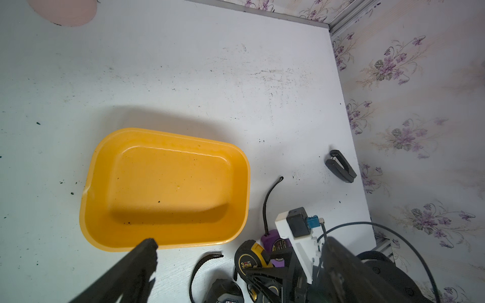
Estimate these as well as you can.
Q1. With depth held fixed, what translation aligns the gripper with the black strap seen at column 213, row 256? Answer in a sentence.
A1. Relative to where the gripper currently aims, the black strap seen at column 213, row 256 lies 53 mm to the left and 243 mm down.

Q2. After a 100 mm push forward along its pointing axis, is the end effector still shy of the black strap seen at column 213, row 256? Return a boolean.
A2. true

